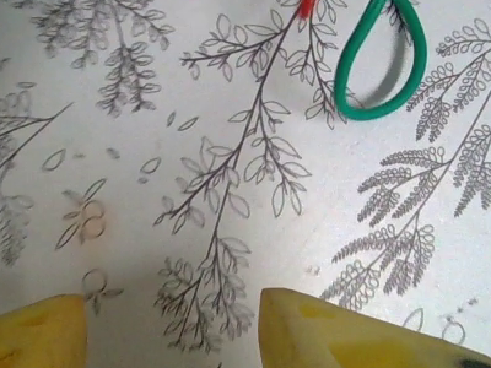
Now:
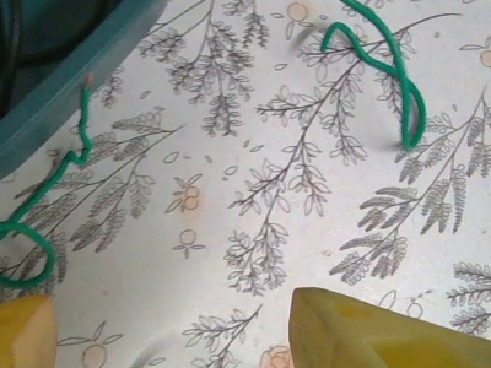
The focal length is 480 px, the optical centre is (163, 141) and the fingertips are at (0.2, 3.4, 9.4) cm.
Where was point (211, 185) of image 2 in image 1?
[123, 194]
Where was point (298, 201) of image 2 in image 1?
[262, 197]
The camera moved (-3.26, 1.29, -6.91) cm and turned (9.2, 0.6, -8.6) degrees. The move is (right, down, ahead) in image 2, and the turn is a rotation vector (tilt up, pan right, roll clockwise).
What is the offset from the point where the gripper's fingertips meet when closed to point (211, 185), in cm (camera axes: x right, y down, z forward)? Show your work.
Match in image 1: (123, 194)
Lens distortion: small
Corrected for the turn = (123, 194) rotated by (-9.2, -0.6, 8.6) degrees = (103, 267)
Shift in x = 103 - 211 = -108 px
Pixels from centre = 103 - 163 = -60 px
Depth = (focal length * move right - pixels from centre * move ahead) / shift = (480 * (-3.26) - (-60) * (-6.91)) / (-108) = (-1564.8 - 414.6) / (-108) = -1979.4 / (-108) = 18.3 cm
Right of the camera = (x - centre x) * depth / focal length = (211 - 163) * 18.3 / 480 = 1.8 cm
Down from the camera = (y - centre y) * depth / focal length = (185 - 141) * 18.3 / 480 = 1.7 cm
Offset = (right, down, depth) - fingertips = (1.8, 1.7, 18.3) - (0.2, 3.4, 9.4) = (1.6, -1.7, 8.9) cm
If I closed now, would that point be between the fingertips? no
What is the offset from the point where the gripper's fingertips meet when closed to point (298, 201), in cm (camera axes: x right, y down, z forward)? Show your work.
Match in image 1: (262, 197)
Lens distortion: small
Corrected for the turn = (262, 197) rotated by (-9.2, -0.6, 8.6) degrees = (244, 291)
Shift in y = 291 - 201 = 90 px
Pixels from centre = 291 - 141 = 150 px
Depth = (focal length * move down - pixels from centre * move ahead) / shift = (480 * 1.29 - 150 * (-6.91)) / 90 = (619.2 - (-1036.5)) / 90 = 1655.7 / 90 = 18.4 cm
Right of the camera = (x - centre x) * depth / focal length = (298 - 163) * 18.4 / 480 = 5.2 cm
Down from the camera = (y - centre y) * depth / focal length = (201 - 141) * 18.4 / 480 = 2.3 cm
Offset = (right, down, depth) - fingertips = (5.2, 2.3, 18.4) - (0.2, 3.4, 9.4) = (5.0, -1.1, 9.0) cm
If I closed now, would that point be between the fingertips? no
